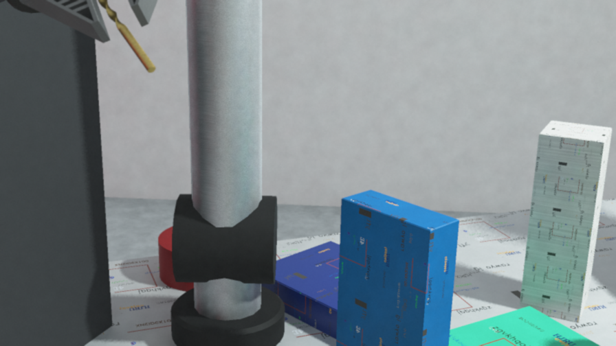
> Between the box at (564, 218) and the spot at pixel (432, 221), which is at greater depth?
the box at (564, 218)
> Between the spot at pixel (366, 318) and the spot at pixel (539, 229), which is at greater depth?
the spot at pixel (539, 229)
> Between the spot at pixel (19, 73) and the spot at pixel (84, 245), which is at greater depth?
the spot at pixel (84, 245)
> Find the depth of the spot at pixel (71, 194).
0.751 m
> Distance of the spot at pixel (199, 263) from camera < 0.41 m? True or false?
false
